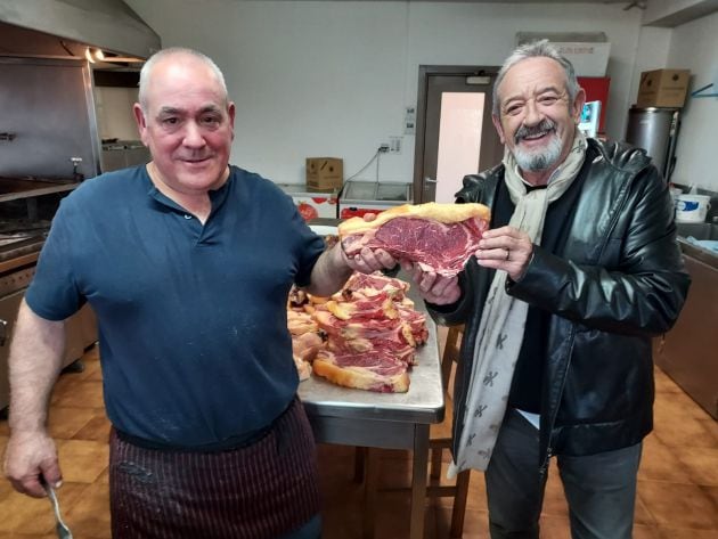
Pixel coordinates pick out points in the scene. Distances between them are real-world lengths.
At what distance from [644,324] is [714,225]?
3.33 metres

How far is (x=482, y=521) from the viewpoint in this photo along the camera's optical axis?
2307 millimetres

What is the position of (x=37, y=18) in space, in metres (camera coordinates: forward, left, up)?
(2.80, 1.81, 1.41)

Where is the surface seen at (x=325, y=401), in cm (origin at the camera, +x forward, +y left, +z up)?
(149, 10, -40)

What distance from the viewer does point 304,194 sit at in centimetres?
554

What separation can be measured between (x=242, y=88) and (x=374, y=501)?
5.05 m

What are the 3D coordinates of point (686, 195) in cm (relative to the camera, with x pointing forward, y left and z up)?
(401, -264, 60)

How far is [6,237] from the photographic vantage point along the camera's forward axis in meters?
3.25

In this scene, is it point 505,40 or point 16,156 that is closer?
point 16,156

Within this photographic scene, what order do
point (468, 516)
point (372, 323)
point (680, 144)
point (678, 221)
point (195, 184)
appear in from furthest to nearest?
point (680, 144) → point (678, 221) → point (468, 516) → point (372, 323) → point (195, 184)

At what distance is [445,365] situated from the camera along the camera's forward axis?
2.15 m

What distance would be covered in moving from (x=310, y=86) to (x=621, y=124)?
3.53 meters

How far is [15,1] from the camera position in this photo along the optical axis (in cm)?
262

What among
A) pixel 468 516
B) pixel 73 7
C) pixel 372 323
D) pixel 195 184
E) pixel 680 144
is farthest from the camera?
pixel 680 144

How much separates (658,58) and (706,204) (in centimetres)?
231

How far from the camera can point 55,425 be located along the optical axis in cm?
301

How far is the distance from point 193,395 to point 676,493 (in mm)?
2518

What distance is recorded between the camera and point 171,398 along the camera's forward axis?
1229 mm

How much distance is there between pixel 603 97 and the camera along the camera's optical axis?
494 centimetres

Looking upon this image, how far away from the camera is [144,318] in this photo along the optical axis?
1.19 meters

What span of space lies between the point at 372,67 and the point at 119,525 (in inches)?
208

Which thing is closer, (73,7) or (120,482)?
(120,482)

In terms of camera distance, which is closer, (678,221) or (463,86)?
(678,221)
